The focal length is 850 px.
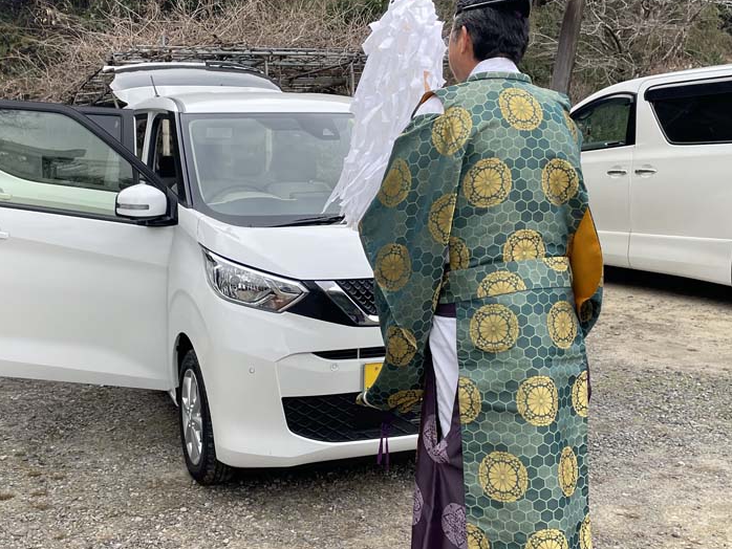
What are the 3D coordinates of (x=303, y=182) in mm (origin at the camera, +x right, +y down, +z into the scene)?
(-288, -421, 3899)

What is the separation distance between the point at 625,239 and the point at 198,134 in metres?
4.46

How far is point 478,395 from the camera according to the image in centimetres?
213

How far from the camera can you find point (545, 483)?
2.14 meters

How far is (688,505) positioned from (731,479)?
37 cm

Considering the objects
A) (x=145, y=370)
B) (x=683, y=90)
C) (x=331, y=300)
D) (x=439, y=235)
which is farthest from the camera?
(x=683, y=90)

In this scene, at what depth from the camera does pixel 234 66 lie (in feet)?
25.4

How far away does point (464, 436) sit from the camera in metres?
2.16

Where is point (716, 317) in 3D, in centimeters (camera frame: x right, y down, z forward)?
(258, 32, 643)

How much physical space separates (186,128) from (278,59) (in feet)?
24.4

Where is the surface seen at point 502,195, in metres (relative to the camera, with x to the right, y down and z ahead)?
(0.33, -0.19, 2.11)

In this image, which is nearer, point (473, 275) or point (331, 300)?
point (473, 275)

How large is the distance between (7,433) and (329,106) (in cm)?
227

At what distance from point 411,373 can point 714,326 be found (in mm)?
4571

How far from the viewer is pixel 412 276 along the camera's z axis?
2157 millimetres

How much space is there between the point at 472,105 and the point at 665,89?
5356mm

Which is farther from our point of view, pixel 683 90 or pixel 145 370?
pixel 683 90

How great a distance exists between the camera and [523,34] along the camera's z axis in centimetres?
222

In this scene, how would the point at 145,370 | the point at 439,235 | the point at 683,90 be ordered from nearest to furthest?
1. the point at 439,235
2. the point at 145,370
3. the point at 683,90

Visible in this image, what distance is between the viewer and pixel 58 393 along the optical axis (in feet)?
15.4

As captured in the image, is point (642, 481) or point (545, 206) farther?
point (642, 481)

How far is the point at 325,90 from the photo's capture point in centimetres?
1197

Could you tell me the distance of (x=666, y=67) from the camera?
61.4 ft
